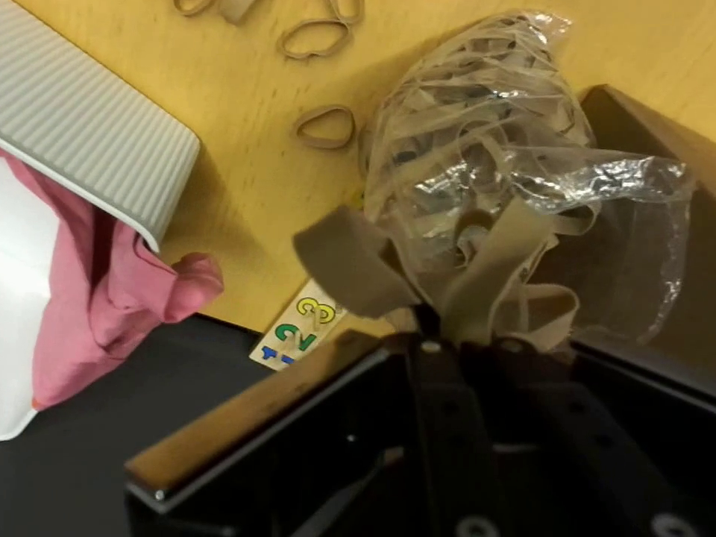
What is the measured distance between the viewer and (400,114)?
1.048 ft

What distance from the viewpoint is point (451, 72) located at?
335 mm

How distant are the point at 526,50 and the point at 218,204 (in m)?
0.290

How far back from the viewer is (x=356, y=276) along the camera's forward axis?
156 mm

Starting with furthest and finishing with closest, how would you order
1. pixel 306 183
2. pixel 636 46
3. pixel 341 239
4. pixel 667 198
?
1. pixel 306 183
2. pixel 636 46
3. pixel 667 198
4. pixel 341 239

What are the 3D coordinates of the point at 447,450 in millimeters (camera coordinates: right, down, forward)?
(14, 28, 85)

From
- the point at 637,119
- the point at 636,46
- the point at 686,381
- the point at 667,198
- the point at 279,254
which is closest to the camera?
the point at 686,381

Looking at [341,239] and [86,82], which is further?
[86,82]

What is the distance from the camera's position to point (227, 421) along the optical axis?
0.330ft

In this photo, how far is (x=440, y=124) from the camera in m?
0.286

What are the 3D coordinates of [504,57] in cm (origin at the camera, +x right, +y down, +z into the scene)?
(9.0, -13.0, 33.9)

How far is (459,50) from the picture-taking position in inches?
14.08

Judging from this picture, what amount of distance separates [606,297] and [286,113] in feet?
0.922

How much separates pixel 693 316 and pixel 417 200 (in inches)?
5.77

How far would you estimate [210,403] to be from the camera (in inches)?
21.56

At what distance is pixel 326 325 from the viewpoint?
0.569m

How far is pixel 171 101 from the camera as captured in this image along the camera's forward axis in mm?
446

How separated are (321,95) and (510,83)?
0.170m

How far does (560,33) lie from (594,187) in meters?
0.227

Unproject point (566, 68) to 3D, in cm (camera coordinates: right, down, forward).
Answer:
(15.8, -15.3, 41.9)

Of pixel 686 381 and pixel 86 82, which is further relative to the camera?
pixel 86 82

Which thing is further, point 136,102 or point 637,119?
point 136,102

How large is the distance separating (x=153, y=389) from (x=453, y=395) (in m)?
0.492
